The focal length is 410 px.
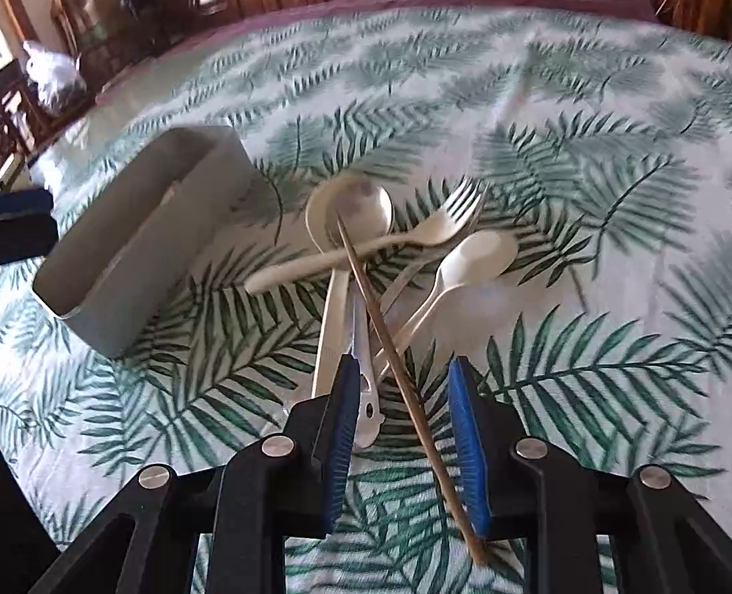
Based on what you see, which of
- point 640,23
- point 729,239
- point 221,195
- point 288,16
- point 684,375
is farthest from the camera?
point 288,16

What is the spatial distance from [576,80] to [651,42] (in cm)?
19.6

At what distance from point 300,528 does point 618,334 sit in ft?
0.597

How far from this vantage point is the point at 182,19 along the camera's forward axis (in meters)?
1.523

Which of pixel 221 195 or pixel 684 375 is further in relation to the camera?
pixel 221 195

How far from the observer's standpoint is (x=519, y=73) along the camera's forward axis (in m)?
0.354

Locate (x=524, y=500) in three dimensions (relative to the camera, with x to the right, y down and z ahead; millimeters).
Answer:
(28, 38, 65)

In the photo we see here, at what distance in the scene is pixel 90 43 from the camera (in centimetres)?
134.2

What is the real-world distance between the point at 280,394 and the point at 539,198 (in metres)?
0.200

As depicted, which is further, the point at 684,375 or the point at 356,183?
the point at 356,183

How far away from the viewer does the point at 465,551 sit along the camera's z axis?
0.145 metres

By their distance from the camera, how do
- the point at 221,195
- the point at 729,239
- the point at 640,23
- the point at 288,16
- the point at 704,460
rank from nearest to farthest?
the point at 704,460 < the point at 729,239 < the point at 221,195 < the point at 640,23 < the point at 288,16

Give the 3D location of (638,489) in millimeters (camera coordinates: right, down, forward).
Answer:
(50, 38, 59)

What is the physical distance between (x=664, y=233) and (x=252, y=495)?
0.258m

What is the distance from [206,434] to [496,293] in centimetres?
17.8

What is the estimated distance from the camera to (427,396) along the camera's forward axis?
0.192 m

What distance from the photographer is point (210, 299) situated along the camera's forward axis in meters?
0.268

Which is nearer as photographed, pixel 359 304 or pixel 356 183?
pixel 359 304

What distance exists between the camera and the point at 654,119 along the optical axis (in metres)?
0.269

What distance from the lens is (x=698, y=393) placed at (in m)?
0.148

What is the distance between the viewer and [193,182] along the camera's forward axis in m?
0.276

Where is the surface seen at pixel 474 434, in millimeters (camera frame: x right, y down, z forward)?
(23, 31, 86)

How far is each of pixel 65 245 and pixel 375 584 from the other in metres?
0.346
